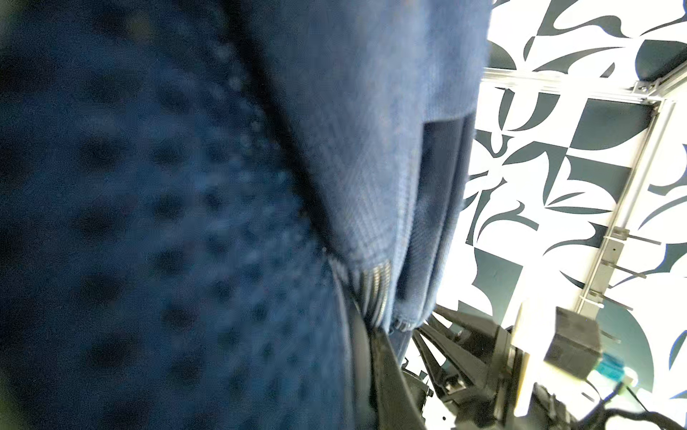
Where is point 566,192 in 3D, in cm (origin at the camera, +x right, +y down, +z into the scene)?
(59.4, -3.5, 65.8)

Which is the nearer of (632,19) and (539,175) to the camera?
(632,19)

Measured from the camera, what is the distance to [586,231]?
0.638 m

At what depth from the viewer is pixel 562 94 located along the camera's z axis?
2.189ft

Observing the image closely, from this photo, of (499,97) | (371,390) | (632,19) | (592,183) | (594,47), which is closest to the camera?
(371,390)

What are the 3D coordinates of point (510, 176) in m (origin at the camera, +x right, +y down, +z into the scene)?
(0.476, -0.083, 0.715)

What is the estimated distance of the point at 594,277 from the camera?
615mm

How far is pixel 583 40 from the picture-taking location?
528mm

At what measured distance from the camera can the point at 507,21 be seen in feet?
1.767

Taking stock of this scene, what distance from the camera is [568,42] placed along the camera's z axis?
0.545 metres

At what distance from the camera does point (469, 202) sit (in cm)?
75.8

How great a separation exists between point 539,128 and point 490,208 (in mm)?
245

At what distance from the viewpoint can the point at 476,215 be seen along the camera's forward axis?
749 mm

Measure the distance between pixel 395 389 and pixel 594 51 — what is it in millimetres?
821

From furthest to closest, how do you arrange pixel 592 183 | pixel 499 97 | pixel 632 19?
pixel 499 97 → pixel 592 183 → pixel 632 19

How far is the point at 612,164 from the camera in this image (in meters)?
0.620

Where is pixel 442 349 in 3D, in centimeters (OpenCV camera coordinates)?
(9.1, 13.1, 23.6)

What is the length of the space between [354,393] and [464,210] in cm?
79.0

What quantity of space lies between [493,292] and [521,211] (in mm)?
239

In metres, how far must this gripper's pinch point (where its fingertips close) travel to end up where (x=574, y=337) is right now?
0.173

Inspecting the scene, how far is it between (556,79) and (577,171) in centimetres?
24.5

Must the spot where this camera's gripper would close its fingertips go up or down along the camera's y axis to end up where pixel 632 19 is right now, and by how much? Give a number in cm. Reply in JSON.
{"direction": "up", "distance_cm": 38.2}

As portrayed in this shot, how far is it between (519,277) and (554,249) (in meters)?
0.114

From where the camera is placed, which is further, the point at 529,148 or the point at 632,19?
the point at 529,148

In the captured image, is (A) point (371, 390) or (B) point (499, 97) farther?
(B) point (499, 97)

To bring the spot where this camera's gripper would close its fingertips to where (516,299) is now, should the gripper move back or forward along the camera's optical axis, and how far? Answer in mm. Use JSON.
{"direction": "forward", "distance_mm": 608}

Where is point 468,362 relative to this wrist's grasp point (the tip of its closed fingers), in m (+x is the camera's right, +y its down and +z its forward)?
(0.109, 0.083, 0.125)
